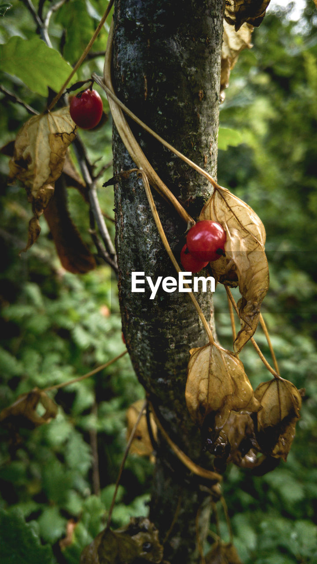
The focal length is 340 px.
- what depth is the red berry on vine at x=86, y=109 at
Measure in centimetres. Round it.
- about 10 centimetres
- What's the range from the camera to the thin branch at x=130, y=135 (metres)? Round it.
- about 0.09 metres
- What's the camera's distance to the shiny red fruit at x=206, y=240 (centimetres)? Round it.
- about 8 centimetres
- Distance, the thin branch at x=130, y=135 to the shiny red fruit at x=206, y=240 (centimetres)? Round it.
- about 3 centimetres
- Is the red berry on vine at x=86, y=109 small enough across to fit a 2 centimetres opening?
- yes
